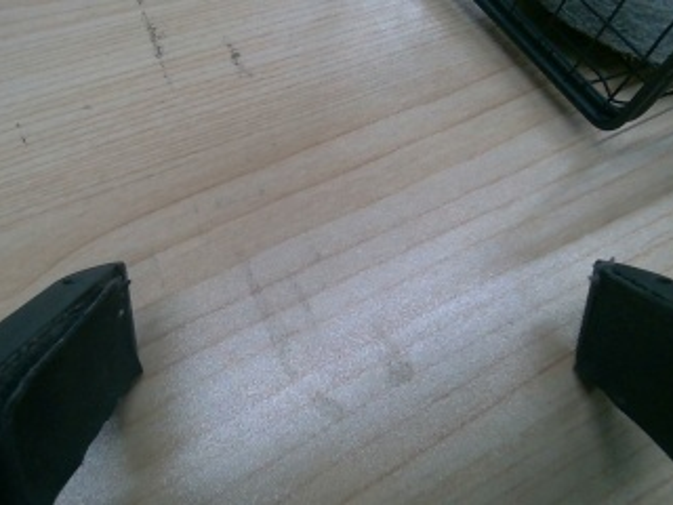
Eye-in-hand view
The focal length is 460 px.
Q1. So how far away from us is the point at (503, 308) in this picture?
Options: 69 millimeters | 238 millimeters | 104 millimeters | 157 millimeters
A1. 104 millimeters

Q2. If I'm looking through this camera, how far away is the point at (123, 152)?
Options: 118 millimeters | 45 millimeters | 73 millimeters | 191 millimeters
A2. 118 millimeters

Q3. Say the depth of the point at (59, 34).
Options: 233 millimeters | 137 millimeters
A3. 137 millimeters

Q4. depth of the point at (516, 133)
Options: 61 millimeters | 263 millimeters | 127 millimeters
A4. 127 millimeters

